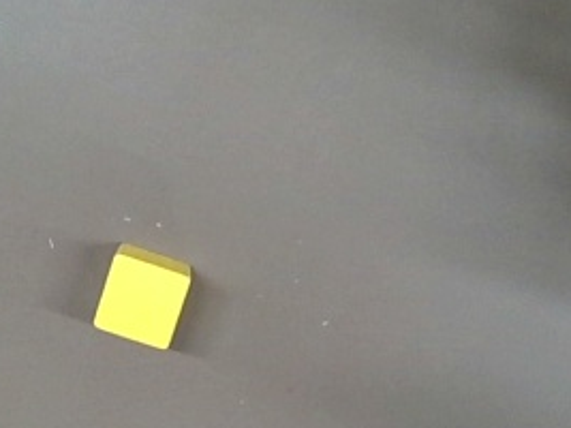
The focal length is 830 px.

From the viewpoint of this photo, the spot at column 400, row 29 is 55.4cm away.
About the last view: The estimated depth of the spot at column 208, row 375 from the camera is 56.5cm.
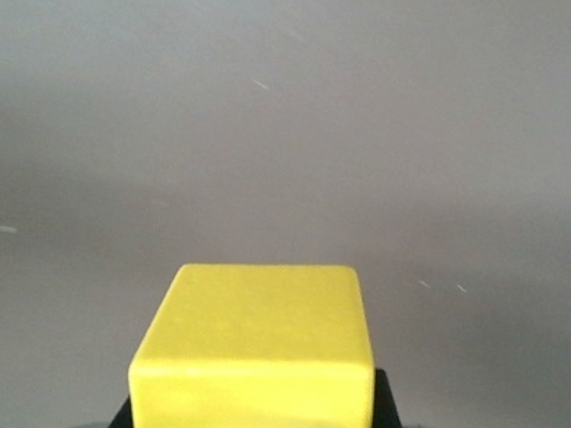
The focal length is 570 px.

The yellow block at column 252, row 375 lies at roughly 11.4cm from the camera.
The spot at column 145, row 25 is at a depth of 32.4cm.
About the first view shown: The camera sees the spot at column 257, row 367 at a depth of 56.7cm.
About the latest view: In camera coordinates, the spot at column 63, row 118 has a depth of 34.5cm.
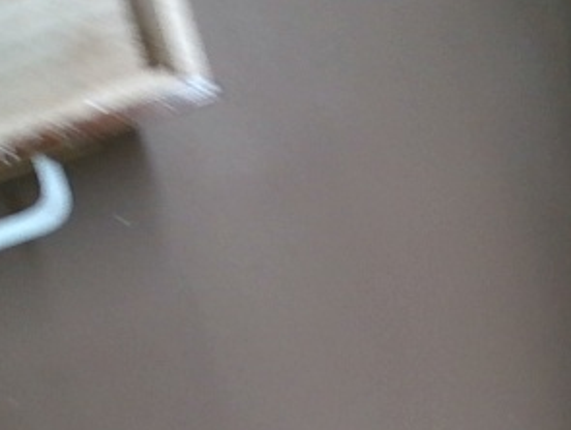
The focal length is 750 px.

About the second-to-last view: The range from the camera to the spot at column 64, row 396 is 38.6cm.
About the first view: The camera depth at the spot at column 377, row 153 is 56.0cm.
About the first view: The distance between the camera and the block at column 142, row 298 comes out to 50.3cm.
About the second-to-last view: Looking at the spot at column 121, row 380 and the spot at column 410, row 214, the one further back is the spot at column 121, row 380.
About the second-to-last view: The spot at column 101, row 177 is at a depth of 34.9cm.
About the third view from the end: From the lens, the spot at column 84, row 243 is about 54.9cm away.
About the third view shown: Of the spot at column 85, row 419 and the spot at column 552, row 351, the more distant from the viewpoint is the spot at column 552, row 351.
